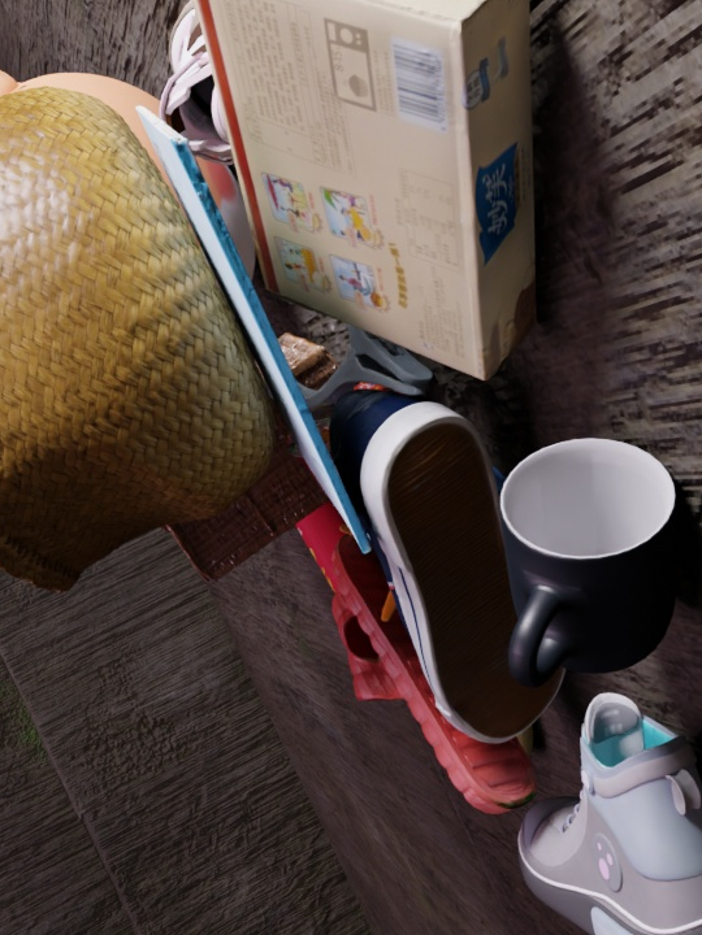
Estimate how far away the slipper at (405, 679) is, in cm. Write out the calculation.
Opposite edges: (333, 556), (530, 800)
Physical size parallel to the image plane ≈ 23.2 cm
Size in the image = √((530 - 333)² + (800 - 556)²) = 314 px
Focal length ≈ 1190 px
Depth = focal length × physical size / size in the image = 1190 × 23.2 / 314 = 87.9 cm
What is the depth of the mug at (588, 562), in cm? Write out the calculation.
Opposite edges: (590, 437), (588, 674)
Physical size parallel to the image plane ≈ 11.9 cm
Size in the image = √((590 - 588)² + (674 - 437)²) = 237 px
Depth = focal length × physical size / size in the image = 1190 × 11.9 / 237 = 59.8 cm
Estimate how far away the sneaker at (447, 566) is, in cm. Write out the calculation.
Opposite edges: (380, 390), (522, 733)
Physical size parallel to the image plane ≈ 24.5 cm
Size in the image = √((522 - 380)² + (733 - 390)²) = 371 px
Depth = focal length × physical size / size in the image = 1190 × 24.5 / 371 = 78.6 cm
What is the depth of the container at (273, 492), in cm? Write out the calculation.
Opposite edges: (331, 358), (205, 579)
Physical size parallel to the image plane ≈ 21.4 cm
Size in the image = √((331 - 205)² + (579 - 358)²) = 254 px
Depth = focal length × physical size / size in the image = 1190 × 21.4 / 254 = 100.3 cm
